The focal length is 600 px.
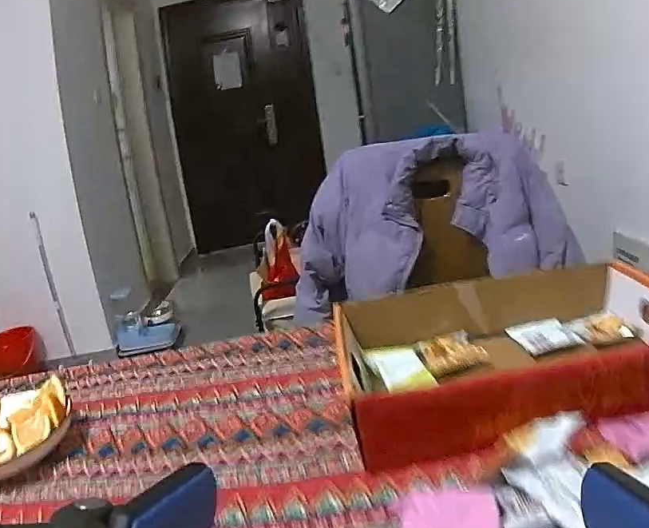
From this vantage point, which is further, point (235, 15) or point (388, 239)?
point (235, 15)

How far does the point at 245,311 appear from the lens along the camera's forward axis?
11.015 ft

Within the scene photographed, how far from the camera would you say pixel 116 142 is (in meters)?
3.382

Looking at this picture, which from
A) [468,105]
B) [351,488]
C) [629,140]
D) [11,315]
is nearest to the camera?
[351,488]

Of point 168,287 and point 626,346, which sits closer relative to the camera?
point 626,346

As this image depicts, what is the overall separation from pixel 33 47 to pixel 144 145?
164.5 centimetres

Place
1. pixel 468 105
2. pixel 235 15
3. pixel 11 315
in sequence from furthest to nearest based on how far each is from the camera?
pixel 235 15 > pixel 468 105 > pixel 11 315

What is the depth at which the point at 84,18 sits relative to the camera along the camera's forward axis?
9.540 feet

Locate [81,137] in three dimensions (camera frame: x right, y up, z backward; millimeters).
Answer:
(-1235, 651, -2807)

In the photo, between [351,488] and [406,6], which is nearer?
[351,488]

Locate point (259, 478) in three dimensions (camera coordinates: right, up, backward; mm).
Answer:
(-55, -171, -458)

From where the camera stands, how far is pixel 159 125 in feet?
14.537

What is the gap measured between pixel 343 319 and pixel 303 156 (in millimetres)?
4304

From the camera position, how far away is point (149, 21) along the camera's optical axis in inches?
169.44

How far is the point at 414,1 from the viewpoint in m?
2.908

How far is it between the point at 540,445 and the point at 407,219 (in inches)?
39.21

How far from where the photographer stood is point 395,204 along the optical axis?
132.9 centimetres

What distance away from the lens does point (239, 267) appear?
439.0 cm

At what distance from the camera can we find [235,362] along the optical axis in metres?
0.700

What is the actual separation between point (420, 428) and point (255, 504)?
5.48 inches

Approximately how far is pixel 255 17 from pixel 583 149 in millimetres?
3508

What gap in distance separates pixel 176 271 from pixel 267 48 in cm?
189.5

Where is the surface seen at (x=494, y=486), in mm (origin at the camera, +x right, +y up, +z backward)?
(111, -147, -363)
